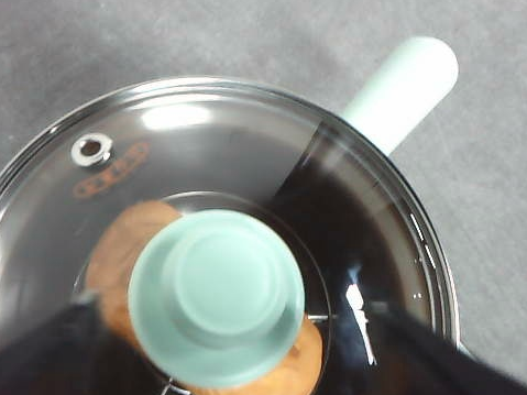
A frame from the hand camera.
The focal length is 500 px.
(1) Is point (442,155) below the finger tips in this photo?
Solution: no
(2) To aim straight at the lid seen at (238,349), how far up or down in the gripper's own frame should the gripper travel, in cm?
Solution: down by 1.3 cm
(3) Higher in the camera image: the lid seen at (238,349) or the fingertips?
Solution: the fingertips
